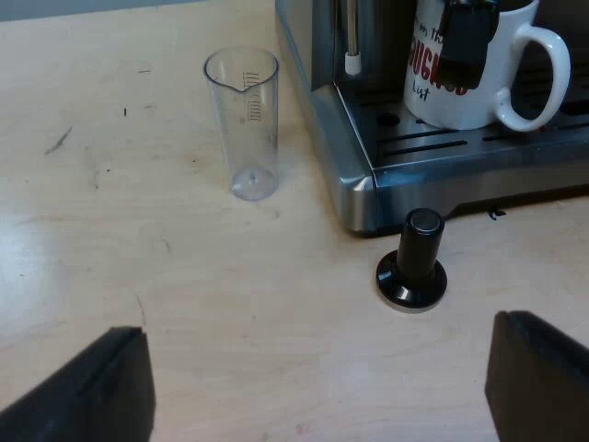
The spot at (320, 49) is 0.084 m above the table.
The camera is 0.323 m above the table.
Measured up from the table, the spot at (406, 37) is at 0.092 m.
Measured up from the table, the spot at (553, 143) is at 0.055 m.
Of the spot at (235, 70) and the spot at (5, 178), the spot at (5, 178) is lower.
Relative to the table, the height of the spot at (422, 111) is 0.065 m.
